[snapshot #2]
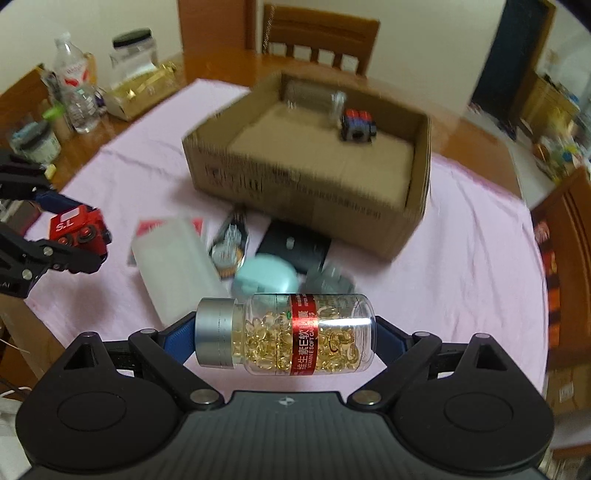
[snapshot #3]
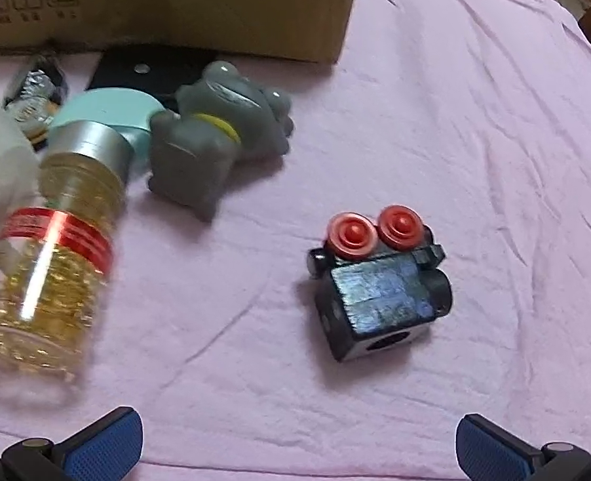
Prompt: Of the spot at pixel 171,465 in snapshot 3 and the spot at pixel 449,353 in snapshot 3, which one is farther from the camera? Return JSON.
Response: {"estimate": "spot at pixel 449,353 in snapshot 3"}

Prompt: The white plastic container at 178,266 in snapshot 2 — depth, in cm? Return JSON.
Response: {"estimate_cm": 21.7}

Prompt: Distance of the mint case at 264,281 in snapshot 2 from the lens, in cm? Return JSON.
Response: {"estimate_cm": 24.3}

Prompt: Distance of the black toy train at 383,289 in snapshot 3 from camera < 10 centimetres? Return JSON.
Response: {"estimate": false}

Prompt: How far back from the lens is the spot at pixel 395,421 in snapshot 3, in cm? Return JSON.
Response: {"estimate_cm": 17.2}

